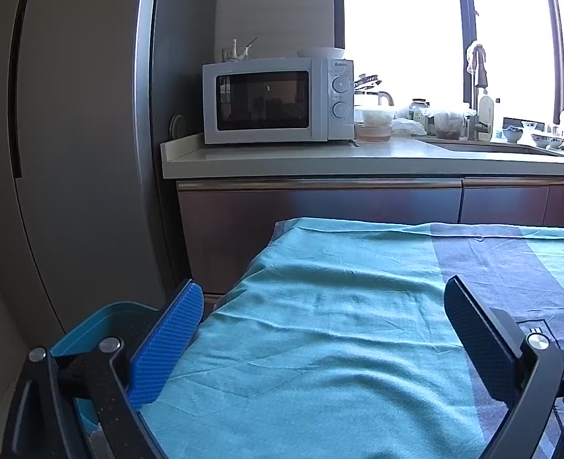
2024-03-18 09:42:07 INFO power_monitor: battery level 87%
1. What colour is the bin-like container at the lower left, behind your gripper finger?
It is teal blue.
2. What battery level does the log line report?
The log line reports a battery level of 87%.
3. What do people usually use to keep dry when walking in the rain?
An umbrella or a raincoat.
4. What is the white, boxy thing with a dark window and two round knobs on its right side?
It is a microwave oven.
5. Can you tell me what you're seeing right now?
I see a kitchen with appliances and assorted items on a counter by a bright window, a cloth-covered surface in front of me, and my two gripper fingers at the lower edges.
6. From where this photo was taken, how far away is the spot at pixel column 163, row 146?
675 mm
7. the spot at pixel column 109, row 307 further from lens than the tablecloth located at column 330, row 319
yes
